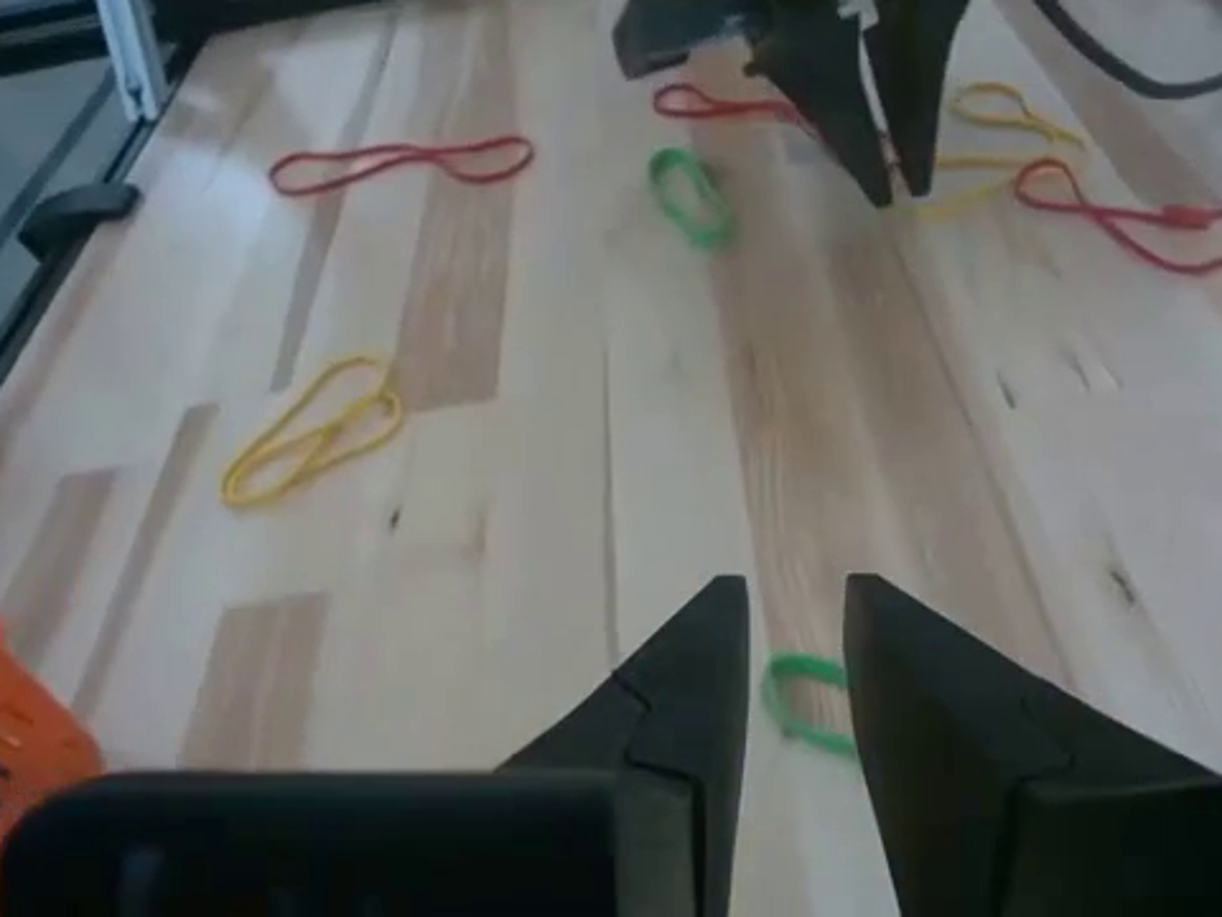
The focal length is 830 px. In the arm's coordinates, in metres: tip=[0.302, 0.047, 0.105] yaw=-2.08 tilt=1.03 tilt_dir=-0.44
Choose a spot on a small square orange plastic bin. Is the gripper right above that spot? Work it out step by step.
Small square orange plastic bin: at (6, 747)
Spot straight below the gripper: (823, 844)
Offset right in the image ≈ -0.204 m
Offset up in the image ≈ 0.020 m
Image right, in the arm's axes = (cos(yaw), sin(yaw)) = (cos(-2.08), sin(-2.08)) = (-0.487, -0.873)
Image up, in the arm's axes = (-sin(yaw), cos(yaw)) = (0.873, -0.487)
Move = offset right × image right + offset up × image up = -0.204 × (-0.487, -0.873) + 0.020 × (0.873, -0.487) = (0.117, 0.168) m
New position = tip + move = (0.302, 0.047) + (0.117, 0.168) = (0.419, 0.215) m
Length of the move = √(0.117² + 0.168²) = 0.205 m
Lined up (within 0.02 m)? 0.205 ≥ 0.02, so no
